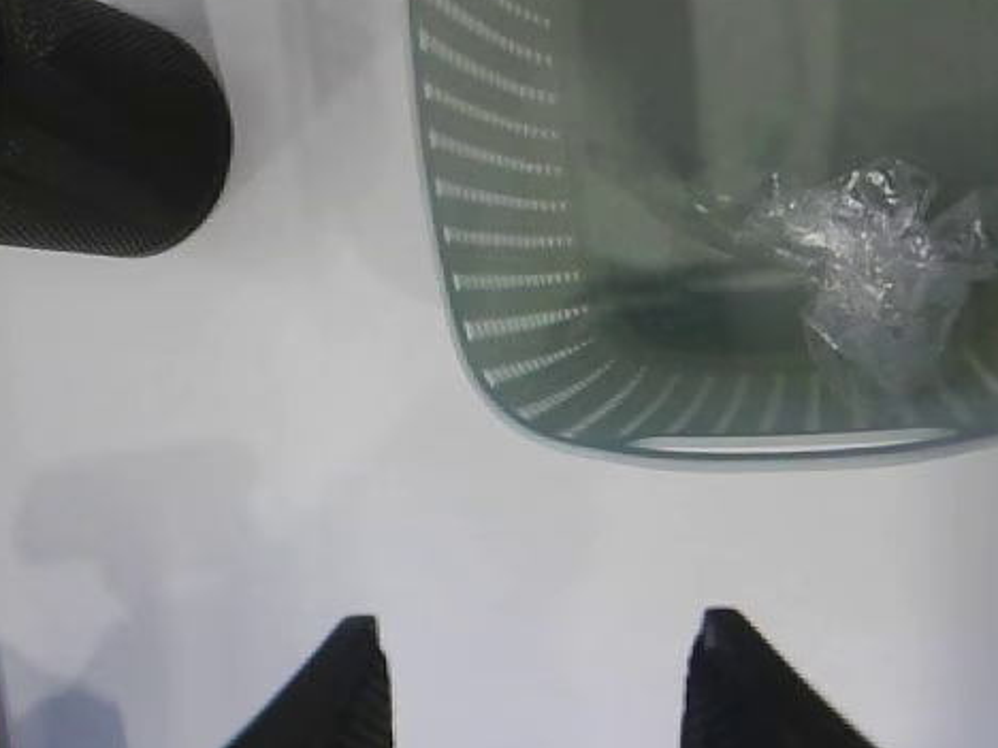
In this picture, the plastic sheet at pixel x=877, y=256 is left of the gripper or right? right
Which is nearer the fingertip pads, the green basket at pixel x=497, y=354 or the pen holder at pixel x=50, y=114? the green basket
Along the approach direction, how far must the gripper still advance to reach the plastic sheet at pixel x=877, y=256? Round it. 14 cm
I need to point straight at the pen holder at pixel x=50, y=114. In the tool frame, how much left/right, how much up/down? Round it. 12 cm left, 3 cm up
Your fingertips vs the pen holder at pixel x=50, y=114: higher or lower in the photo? lower
